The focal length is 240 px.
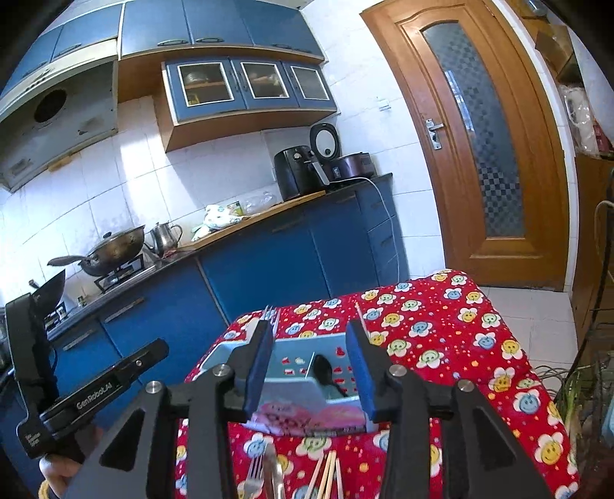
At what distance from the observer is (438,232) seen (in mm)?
1309

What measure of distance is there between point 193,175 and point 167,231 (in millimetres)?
360

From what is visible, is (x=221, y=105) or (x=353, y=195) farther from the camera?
(x=353, y=195)

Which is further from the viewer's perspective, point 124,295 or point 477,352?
point 124,295

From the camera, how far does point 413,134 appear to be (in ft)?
3.71

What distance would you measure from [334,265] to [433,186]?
2.545 ft

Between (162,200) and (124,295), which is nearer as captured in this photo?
(124,295)

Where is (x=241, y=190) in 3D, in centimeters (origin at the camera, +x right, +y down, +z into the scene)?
(-38.8, -44.9, 129.4)

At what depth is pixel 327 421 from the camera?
0.688 ft

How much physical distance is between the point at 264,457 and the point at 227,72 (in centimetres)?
142.1

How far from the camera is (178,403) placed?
6.3cm

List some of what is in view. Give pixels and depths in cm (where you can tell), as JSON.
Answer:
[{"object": "knife", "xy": [273, 471]}, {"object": "fork", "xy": [255, 476]}, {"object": "air fryer", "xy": [295, 172], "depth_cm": 115.4}, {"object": "holder", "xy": [307, 380], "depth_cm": 18.9}]

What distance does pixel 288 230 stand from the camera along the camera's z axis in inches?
35.64

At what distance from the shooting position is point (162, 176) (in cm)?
99.4

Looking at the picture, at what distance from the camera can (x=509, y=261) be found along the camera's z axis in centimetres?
97.8

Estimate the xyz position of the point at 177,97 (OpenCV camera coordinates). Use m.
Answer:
(-0.577, -0.750, 0.722)

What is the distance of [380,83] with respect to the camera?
1072 millimetres

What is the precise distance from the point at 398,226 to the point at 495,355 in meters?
1.36
